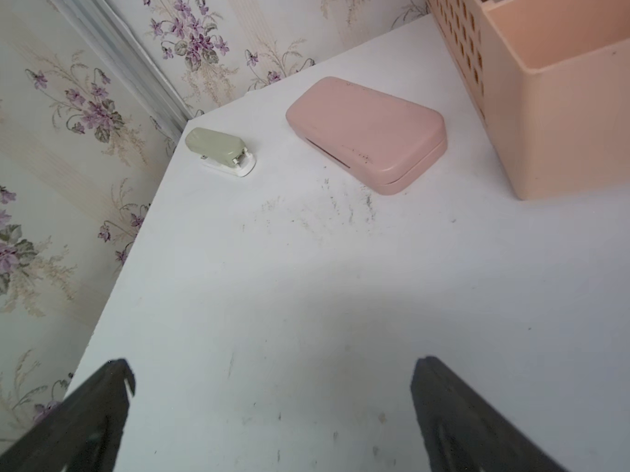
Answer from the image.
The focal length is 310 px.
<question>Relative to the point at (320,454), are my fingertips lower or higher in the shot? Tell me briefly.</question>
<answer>In the shot, the fingertips appear higher than the point at (320,454).</answer>
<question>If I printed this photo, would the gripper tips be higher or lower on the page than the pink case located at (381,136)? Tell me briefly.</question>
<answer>In the photo, the gripper tips appear lower than the pink case located at (381,136).</answer>
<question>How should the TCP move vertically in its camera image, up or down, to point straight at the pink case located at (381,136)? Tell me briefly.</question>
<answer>I'd say up.</answer>
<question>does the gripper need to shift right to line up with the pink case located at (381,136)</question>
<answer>Yes</answer>
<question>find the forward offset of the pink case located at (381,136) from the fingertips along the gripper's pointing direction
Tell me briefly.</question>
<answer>The pink case located at (381,136) is 0.180 m ahead.</answer>
